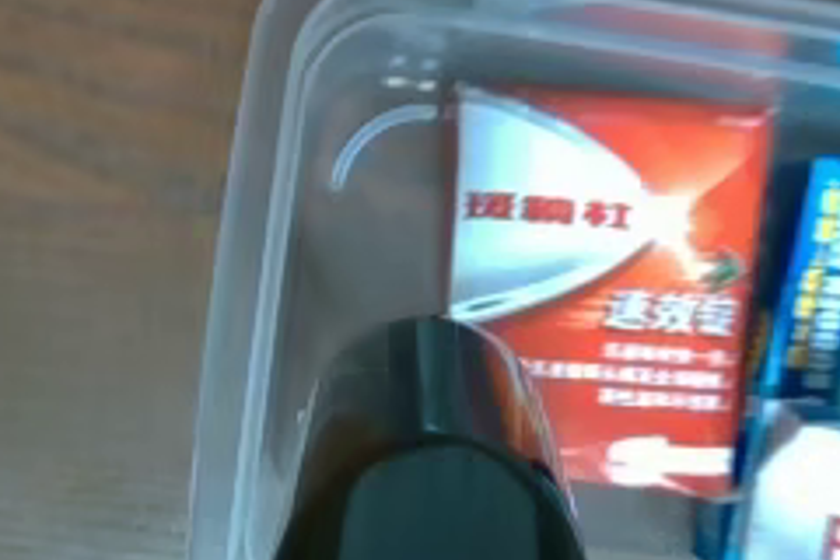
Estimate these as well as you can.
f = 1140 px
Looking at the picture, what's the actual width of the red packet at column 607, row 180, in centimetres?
Approximately 6.5 centimetres.

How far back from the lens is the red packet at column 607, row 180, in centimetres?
Approximately 24.4 centimetres.

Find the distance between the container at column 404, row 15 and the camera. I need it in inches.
Approximately 10.7 inches.

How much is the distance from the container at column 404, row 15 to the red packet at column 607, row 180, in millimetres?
Approximately 69 millimetres.

